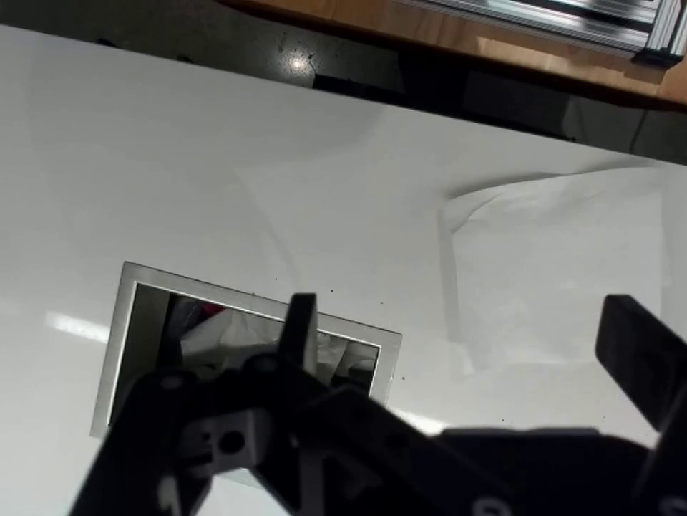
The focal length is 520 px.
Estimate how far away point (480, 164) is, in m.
0.48
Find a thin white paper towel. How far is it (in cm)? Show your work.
Pixel: (559, 235)
Opposite edges: (456, 283), (661, 258)
Span in pixels = √((661 − 456)² + (283 − 258)²) = 207 px
True span ≈ 17.7 cm
Depth = focal length × true span ÷ span in pixels = 520 × 17.7 ÷ 207 = 44.5 cm
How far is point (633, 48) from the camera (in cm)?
45.5
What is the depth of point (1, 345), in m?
0.57
